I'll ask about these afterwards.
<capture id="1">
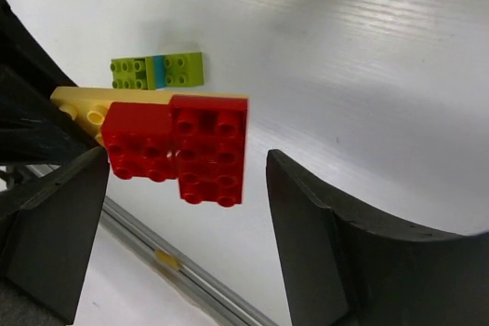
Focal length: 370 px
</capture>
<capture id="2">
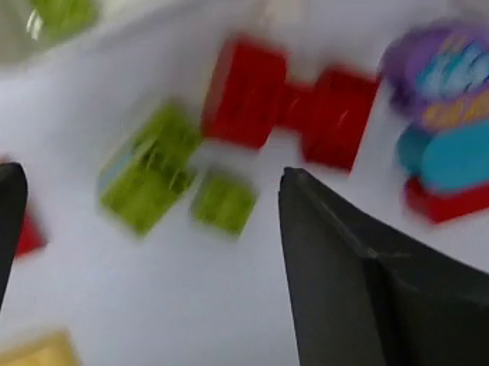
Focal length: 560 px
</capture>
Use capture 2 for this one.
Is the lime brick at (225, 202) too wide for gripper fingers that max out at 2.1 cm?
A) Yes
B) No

A

